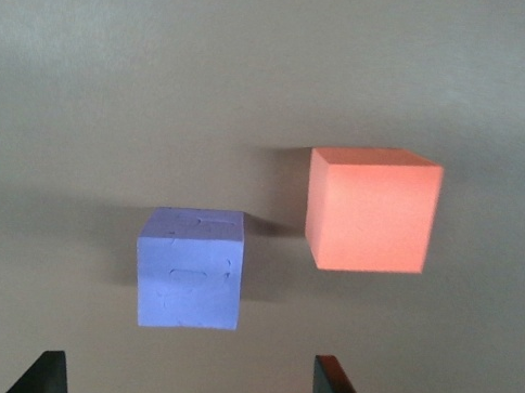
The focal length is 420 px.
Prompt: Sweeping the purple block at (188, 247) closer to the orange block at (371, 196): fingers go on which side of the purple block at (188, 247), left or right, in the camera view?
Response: Left.

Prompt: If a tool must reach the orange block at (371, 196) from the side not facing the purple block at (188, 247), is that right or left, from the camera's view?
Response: Right.

